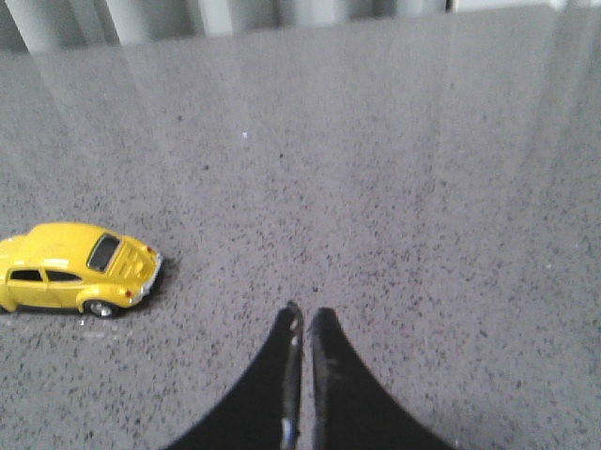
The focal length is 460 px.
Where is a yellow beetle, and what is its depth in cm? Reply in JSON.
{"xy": [97, 271], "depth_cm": 24.9}
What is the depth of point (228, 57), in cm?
52.4
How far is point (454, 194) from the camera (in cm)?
31.1
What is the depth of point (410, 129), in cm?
37.7
